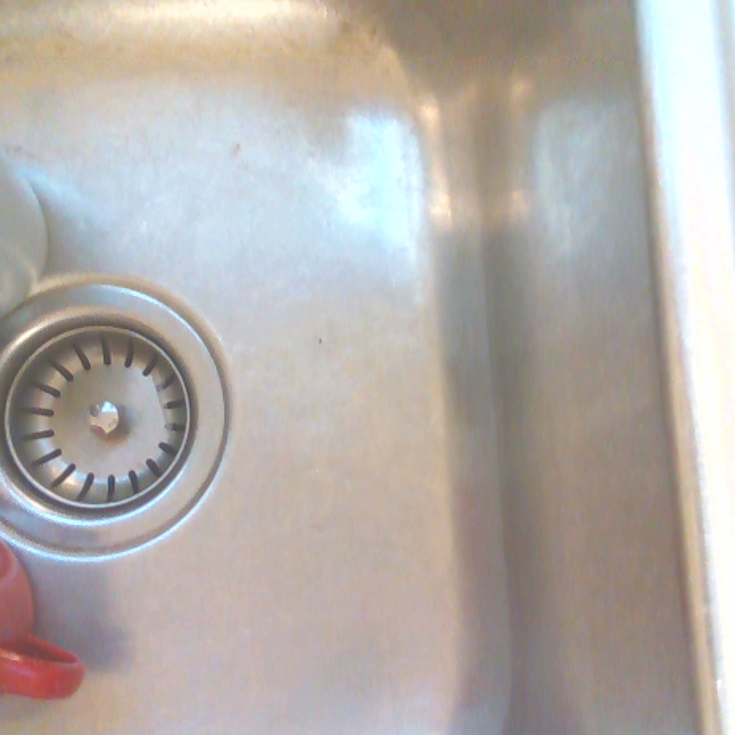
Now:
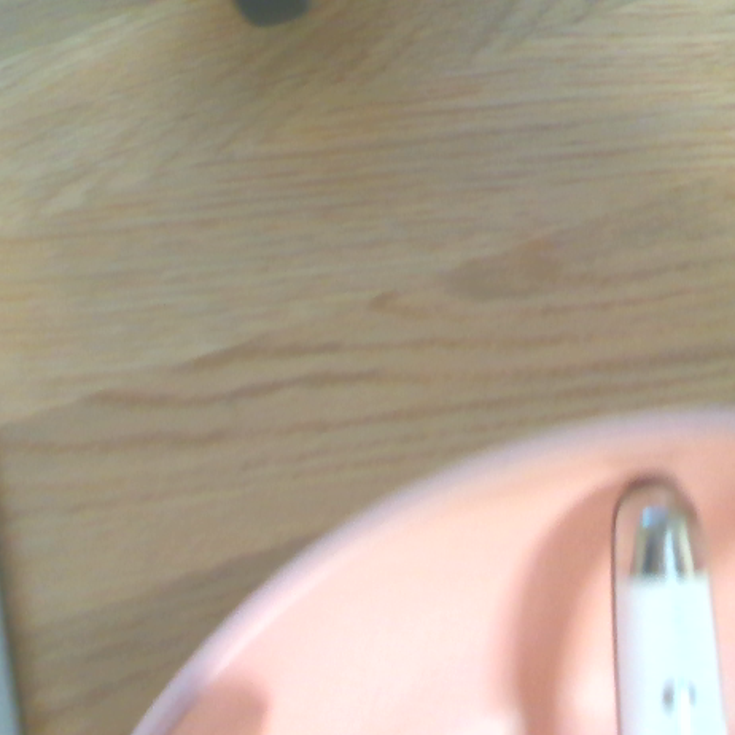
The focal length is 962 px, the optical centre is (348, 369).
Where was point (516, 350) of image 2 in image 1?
out of view
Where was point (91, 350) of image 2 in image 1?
out of view
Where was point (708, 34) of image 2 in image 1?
out of view
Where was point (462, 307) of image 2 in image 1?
out of view
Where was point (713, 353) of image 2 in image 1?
out of view
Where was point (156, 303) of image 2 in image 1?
out of view
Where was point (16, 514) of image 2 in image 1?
out of view
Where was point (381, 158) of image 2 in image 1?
out of view
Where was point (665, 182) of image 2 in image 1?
out of view
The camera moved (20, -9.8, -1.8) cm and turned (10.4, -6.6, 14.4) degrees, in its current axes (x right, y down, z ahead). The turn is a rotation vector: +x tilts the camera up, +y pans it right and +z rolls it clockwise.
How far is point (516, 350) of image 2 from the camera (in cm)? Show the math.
In image 1: out of view, so can't triangulate
Depth by eye ≈ 22.2 cm
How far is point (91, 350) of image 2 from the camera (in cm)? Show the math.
In image 1: out of view, so can't triangulate
Depth by eye ≈ 23.9 cm
